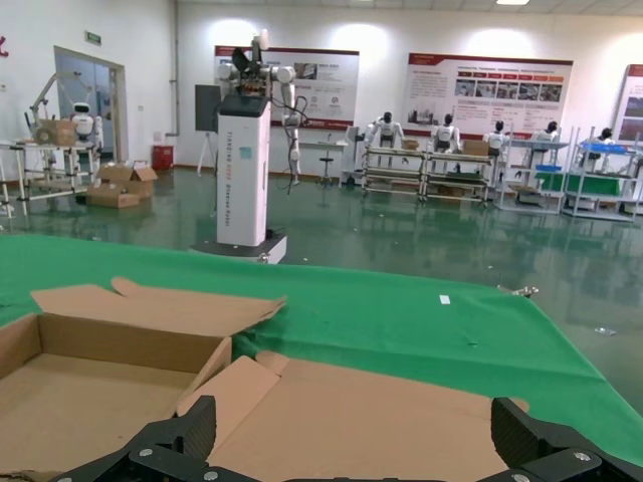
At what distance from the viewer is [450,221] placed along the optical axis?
482.2 cm

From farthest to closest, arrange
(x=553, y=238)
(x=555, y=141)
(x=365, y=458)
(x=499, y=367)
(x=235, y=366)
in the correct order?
1. (x=555, y=141)
2. (x=553, y=238)
3. (x=499, y=367)
4. (x=235, y=366)
5. (x=365, y=458)

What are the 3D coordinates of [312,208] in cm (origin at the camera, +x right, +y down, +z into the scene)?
(-13.4, -44.0, 496.6)

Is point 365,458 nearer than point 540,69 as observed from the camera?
Yes

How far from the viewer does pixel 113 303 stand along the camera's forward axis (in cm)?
56.9

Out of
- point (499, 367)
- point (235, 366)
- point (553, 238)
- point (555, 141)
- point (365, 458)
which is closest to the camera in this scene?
point (365, 458)

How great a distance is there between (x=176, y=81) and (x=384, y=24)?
3.596 metres

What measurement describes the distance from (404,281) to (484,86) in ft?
20.381

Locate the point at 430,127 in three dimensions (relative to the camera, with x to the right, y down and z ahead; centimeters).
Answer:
(170.0, -185.3, 624.9)

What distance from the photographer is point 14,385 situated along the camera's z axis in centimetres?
42.9

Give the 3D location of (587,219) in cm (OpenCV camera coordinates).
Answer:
(360.0, -32.7, 532.3)

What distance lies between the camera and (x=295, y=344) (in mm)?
545

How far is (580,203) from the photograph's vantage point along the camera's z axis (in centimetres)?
554.6

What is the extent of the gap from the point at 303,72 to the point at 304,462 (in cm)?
661.5

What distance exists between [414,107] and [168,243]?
4.511 m

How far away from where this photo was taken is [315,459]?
0.341 m

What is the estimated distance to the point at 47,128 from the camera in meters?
4.358

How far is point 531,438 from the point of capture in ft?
0.410

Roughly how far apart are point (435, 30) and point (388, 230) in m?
3.650

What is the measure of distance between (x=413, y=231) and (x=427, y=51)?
11.042 feet

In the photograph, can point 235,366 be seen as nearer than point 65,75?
Yes

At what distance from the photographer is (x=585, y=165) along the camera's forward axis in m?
5.253

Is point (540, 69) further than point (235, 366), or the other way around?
point (540, 69)
